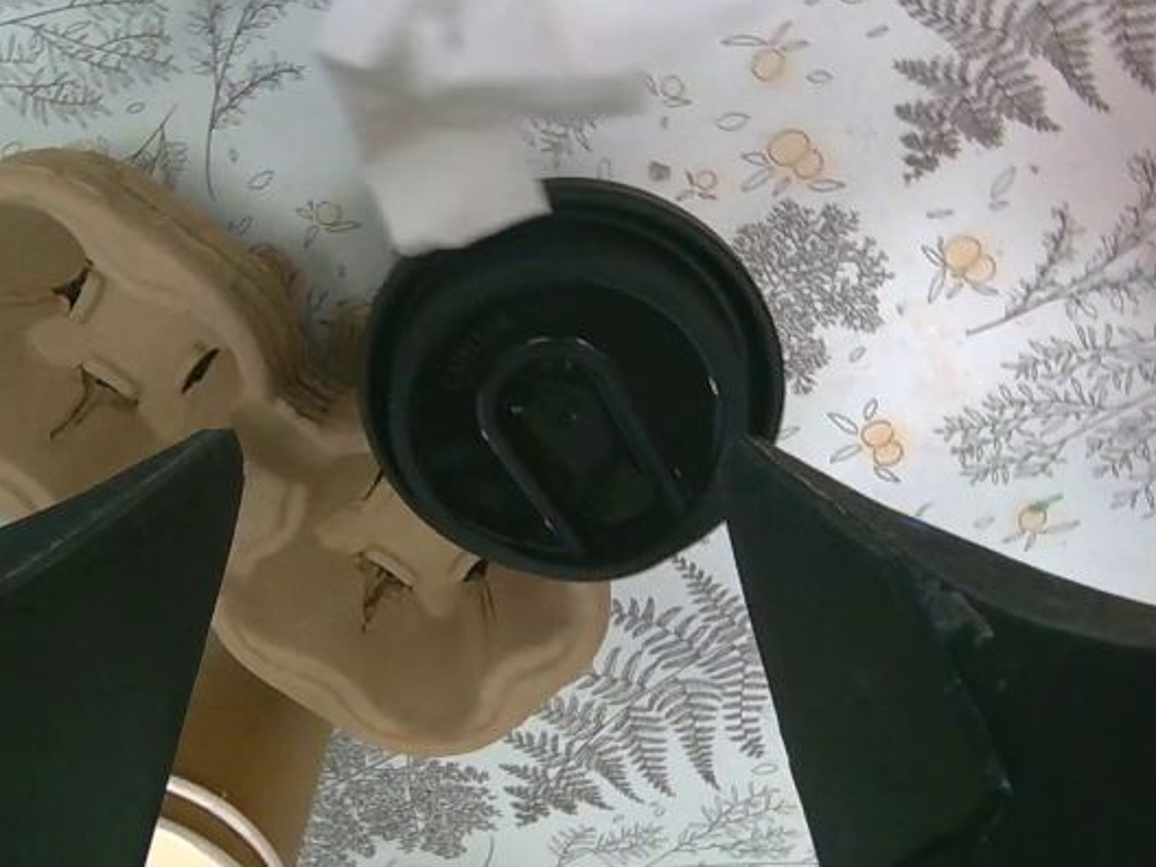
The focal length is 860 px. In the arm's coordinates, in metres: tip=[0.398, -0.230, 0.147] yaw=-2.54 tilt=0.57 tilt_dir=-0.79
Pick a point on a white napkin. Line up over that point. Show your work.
White napkin: pixel (458, 1)
Where the gripper would land: (494, 406)
Gap right in the image ≈ 0.007 m, after correcting for the viewing angle (in raw pixels, the point is left of the landing spot)
Gap up in the image ≈ 0.068 m
Image right, in the arm's axes = (cos(yaw), sin(yaw)) = (cos(-2.54), sin(-2.54)) = (-0.824, -0.566)
Image up, in the arm's axes = (-sin(yaw), cos(yaw)) = (0.566, -0.824)
Move = gap right · image right + gap up · image up = 0.007 · (-0.824, -0.566) + 0.068 · (0.566, -0.824) = (0.033, -0.060) m
Goal = tip + move = (0.398, -0.230) + (0.033, -0.060) = (0.431, -0.290) m
Length of the move = √(0.033² + (-0.060)²) = 0.068 m
Lined up before moving (within 0.02 m)? 0.068 ≥ 0.02, so no
